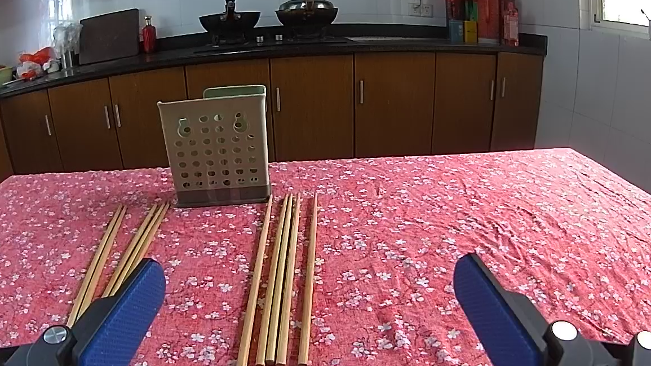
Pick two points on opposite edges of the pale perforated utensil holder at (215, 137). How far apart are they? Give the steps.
True size ≈ 12.7 cm
Opposite edges: (166, 149), (266, 142)
Apparent size = √((266 - 166)² + (149 - 142)²) = 100 px
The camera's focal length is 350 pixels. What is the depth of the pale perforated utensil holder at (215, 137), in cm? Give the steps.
Depth = focal length · true size / apparent size = 350 · 12.7 / 100 = 44.5 cm
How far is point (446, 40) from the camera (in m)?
1.83
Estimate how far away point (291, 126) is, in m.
1.59
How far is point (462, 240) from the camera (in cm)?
34.9
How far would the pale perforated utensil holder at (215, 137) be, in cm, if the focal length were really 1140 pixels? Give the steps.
Depth = focal length · true size / apparent size = 1140 · 12.7 / 100 = 144.8 cm
